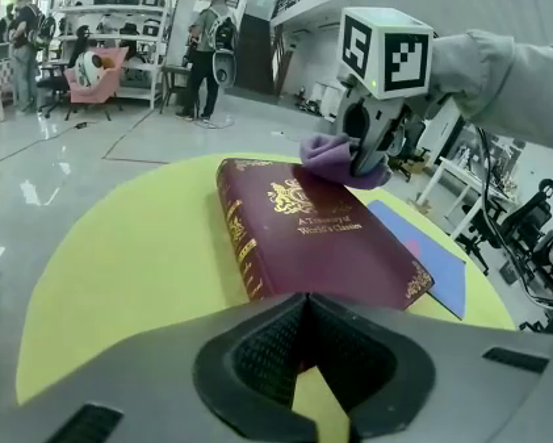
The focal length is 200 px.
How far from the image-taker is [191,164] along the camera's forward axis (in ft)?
0.96

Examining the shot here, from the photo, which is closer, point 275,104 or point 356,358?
point 356,358

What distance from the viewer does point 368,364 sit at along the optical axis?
0.200 feet

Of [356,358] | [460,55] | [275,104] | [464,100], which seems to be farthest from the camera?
[275,104]

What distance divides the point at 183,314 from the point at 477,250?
304.5cm

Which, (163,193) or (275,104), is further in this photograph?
(275,104)

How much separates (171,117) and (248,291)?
318.6 centimetres

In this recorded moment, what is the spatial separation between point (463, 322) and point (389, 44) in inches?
13.12

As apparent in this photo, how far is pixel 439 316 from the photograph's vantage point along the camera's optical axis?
0.19 meters

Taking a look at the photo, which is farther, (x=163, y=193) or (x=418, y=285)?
(x=163, y=193)

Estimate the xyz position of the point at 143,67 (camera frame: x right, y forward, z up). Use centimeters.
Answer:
(-221.0, 235.9, 232.6)

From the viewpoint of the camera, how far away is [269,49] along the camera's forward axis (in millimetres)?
4288

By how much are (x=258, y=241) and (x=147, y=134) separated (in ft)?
8.26

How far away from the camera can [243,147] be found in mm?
2337

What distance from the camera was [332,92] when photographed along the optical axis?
4.30 metres

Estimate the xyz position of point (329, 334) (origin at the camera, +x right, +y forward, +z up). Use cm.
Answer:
(2.4, 8.8, -5.5)

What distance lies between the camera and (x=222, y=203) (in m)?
0.21

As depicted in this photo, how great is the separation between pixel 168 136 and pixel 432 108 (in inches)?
98.69

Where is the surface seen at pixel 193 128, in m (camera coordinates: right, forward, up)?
(-1.135, 2.419, 1.210)

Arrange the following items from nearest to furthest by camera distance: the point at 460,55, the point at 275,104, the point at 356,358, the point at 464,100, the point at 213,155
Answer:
1. the point at 356,358
2. the point at 460,55
3. the point at 464,100
4. the point at 213,155
5. the point at 275,104

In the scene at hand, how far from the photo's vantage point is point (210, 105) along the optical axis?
2668 mm

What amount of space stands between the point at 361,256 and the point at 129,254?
8.05 inches

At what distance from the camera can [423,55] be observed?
0.369ft
